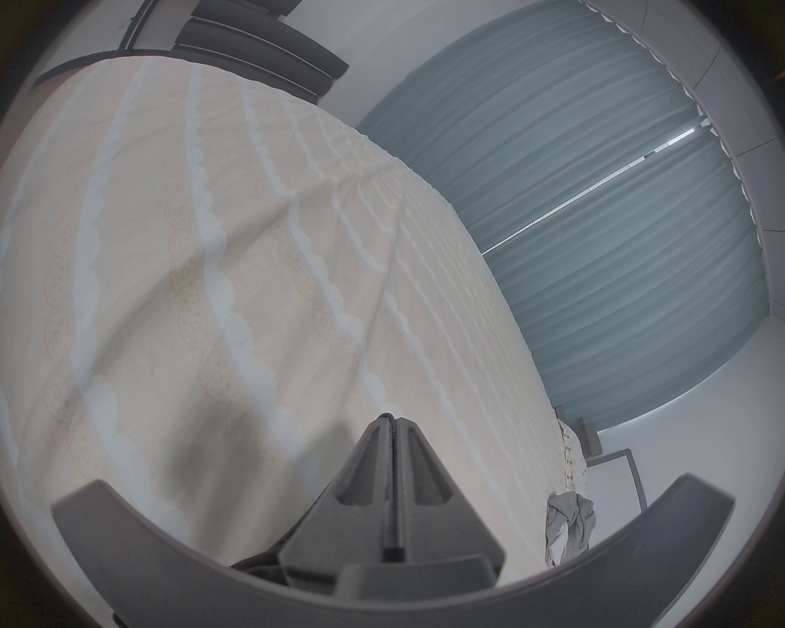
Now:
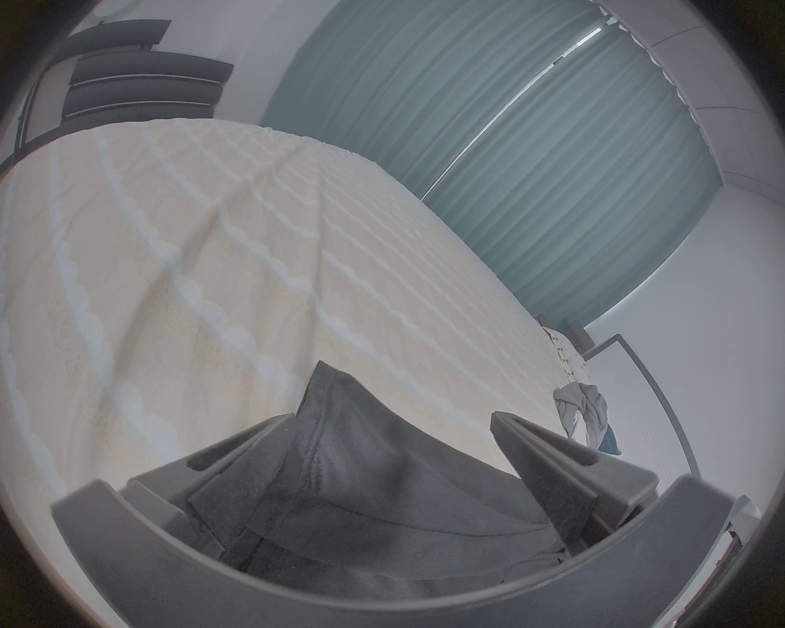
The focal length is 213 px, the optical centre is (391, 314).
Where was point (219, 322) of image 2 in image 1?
[241, 348]
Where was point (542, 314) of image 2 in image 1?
[561, 405]
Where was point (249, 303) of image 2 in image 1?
[285, 334]
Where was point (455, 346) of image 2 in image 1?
[480, 434]
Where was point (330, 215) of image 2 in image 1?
[401, 249]
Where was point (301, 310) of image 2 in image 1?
[343, 361]
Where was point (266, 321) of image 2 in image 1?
[298, 364]
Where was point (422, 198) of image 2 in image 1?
[484, 252]
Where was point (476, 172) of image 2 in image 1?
[543, 244]
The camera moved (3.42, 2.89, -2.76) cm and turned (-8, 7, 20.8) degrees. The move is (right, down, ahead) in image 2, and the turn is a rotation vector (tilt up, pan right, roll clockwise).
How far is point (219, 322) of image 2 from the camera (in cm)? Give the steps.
In image 1: (241, 348)
Lens distortion: too large to triangulate
Estimated depth ≈ 12.0 cm
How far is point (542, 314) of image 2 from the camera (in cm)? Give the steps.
In image 1: (561, 405)
Lens distortion: too large to triangulate
Estimated depth ≈ 156.2 cm
